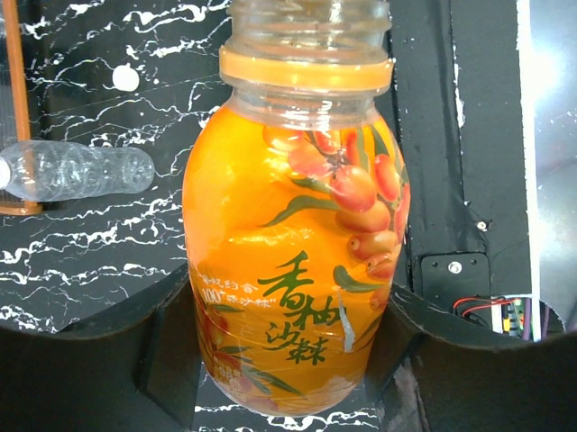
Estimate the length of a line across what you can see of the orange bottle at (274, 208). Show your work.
Actual size ≈ 5.8 cm
Endpoints: (183, 208), (407, 208)
Apparent size = 407 - 183 = 224 px
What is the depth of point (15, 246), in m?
0.600
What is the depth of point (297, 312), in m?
0.087
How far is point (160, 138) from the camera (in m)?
0.479
